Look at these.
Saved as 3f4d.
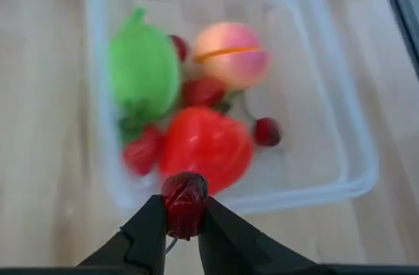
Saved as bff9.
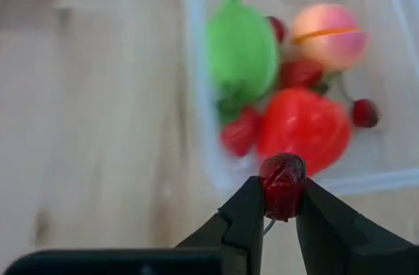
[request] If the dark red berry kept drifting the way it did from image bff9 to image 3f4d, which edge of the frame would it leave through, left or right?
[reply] left
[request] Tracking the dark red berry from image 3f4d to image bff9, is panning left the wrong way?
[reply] yes
